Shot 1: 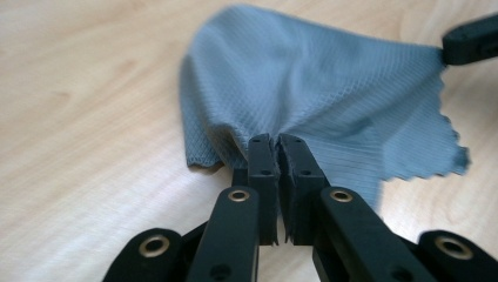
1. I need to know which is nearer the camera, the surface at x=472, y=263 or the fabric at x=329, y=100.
the surface at x=472, y=263
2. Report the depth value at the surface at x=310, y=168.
3.3 inches
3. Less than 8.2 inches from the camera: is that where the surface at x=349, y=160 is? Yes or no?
yes
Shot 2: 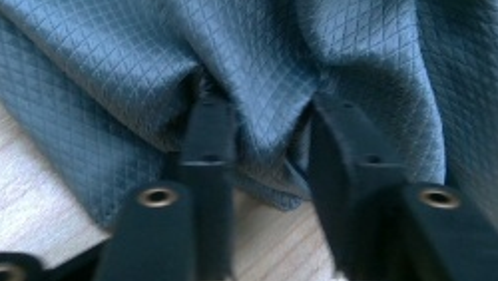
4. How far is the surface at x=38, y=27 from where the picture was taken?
3.5 inches
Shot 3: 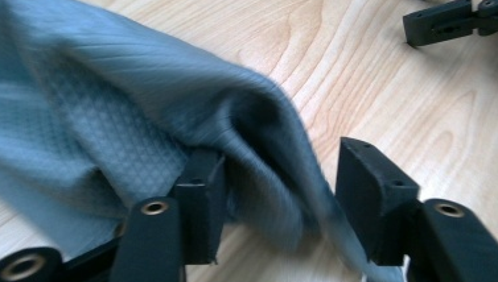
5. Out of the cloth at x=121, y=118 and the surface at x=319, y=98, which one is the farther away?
the surface at x=319, y=98
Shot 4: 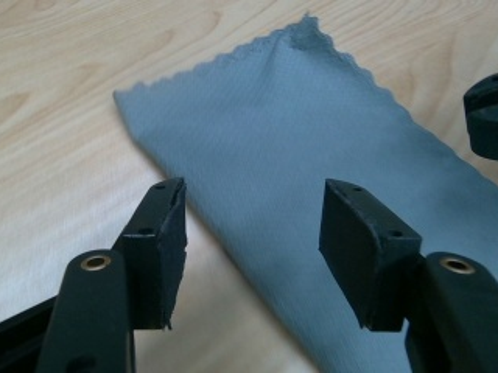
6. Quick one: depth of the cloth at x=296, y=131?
6.6 inches
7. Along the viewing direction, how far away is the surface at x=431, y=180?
6.6 inches
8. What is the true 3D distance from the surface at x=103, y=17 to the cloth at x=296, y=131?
4.9 inches
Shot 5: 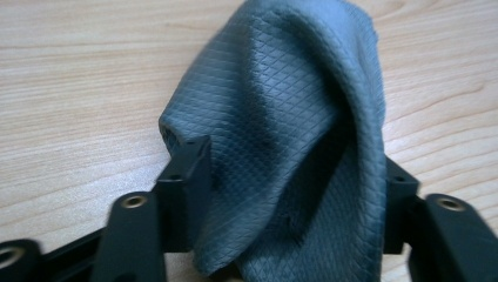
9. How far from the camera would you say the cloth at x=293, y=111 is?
3.0 inches
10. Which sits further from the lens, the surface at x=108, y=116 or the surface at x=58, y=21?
the surface at x=58, y=21
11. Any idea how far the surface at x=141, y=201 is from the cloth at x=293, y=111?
1.9 inches
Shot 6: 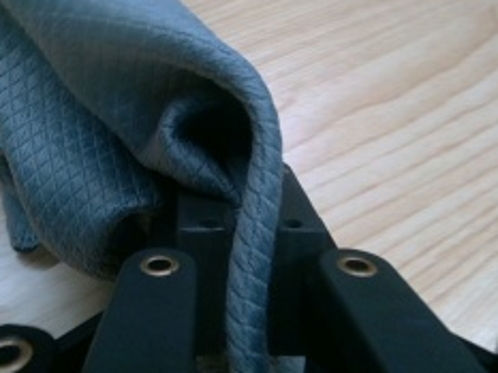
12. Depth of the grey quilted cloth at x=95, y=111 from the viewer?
3.5 inches
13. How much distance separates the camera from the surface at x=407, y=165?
6.9 inches
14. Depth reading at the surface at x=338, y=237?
6.0 inches
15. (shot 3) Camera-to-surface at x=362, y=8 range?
8.9 inches
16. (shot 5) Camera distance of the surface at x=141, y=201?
2.5 inches
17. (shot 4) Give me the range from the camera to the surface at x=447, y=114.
7.6 inches
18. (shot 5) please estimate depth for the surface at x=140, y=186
4.4 inches
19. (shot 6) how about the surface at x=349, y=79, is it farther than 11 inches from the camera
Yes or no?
no
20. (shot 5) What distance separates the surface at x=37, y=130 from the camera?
4.8 inches
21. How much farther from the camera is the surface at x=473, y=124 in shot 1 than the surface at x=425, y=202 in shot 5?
5.1 inches
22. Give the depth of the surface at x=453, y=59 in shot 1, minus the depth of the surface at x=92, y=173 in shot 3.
3.2 inches
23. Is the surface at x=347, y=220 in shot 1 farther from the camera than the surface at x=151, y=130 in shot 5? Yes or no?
no
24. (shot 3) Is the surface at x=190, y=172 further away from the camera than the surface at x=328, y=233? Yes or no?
no
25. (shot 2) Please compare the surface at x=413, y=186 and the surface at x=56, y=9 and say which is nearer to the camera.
the surface at x=413, y=186
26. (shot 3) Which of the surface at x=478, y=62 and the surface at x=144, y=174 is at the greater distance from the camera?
the surface at x=478, y=62
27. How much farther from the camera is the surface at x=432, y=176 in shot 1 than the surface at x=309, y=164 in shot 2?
2.7 inches
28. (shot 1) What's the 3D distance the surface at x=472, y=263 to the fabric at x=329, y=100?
4.6 inches
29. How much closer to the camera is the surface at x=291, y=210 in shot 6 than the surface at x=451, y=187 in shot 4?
3.1 inches
